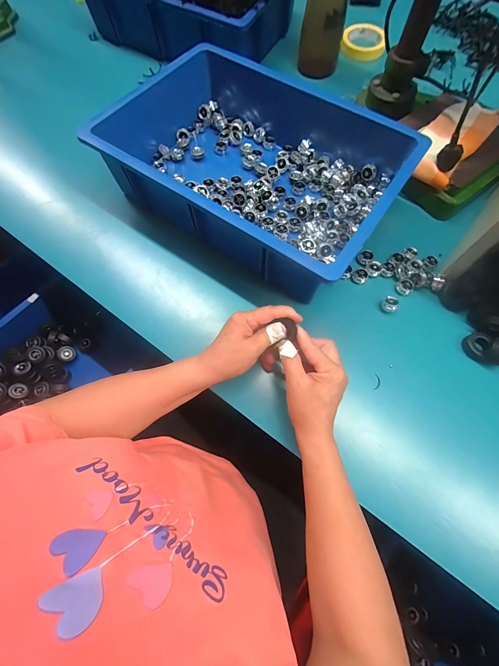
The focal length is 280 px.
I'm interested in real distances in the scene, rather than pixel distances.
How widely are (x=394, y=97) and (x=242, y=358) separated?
23.75 inches

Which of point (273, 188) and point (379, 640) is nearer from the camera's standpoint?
point (379, 640)

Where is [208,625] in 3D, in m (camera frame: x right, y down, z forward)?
(-0.026, 0.186, 0.177)

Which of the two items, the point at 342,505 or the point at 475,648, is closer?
the point at 342,505

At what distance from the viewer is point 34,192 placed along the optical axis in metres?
1.368

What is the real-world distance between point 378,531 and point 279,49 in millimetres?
1214

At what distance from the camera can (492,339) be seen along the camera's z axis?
404 mm

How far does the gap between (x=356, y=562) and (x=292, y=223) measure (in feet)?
1.485

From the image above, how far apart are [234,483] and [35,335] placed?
0.594 metres

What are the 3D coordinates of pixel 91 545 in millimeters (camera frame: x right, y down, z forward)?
(-102, 138, 180)

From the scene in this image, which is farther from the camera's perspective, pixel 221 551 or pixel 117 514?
pixel 221 551

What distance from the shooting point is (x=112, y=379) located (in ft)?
1.137

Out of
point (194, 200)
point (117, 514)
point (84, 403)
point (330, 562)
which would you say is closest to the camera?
point (117, 514)

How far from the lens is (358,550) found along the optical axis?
25.9cm

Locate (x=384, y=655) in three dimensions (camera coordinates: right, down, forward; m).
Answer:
(0.108, 0.257, 0.222)

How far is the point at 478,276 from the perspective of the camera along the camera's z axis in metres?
0.430

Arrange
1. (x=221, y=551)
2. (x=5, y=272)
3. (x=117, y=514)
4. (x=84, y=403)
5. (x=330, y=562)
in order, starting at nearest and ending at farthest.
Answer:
(x=117, y=514)
(x=221, y=551)
(x=330, y=562)
(x=84, y=403)
(x=5, y=272)

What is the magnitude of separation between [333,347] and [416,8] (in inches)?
22.62

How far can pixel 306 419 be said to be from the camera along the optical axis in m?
0.311

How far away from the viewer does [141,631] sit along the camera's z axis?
15.7 centimetres

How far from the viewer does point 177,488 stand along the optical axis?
296 mm

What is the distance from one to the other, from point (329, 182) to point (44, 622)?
617 millimetres

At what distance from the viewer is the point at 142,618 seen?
163mm
